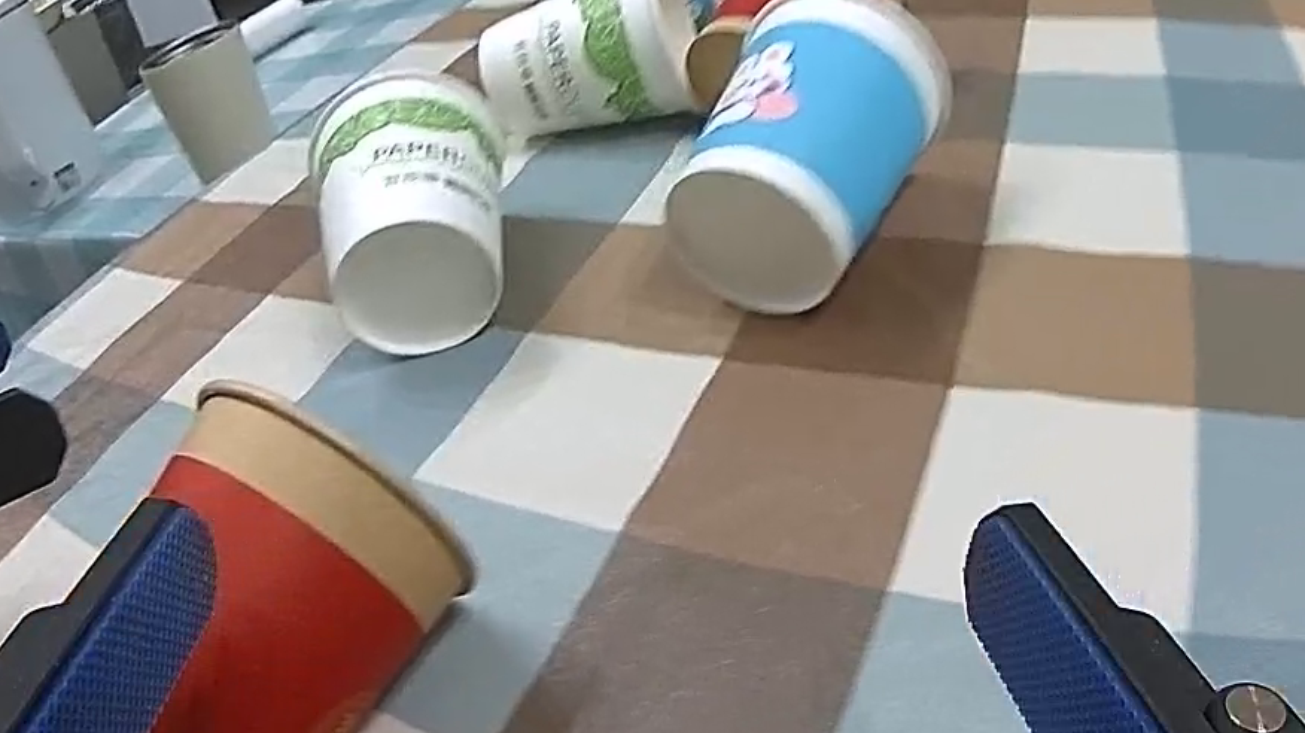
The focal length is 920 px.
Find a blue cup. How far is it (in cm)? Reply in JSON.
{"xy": [826, 115], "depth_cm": 24.9}
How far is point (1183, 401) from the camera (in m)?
0.19
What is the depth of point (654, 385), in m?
0.26
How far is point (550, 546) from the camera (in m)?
0.22
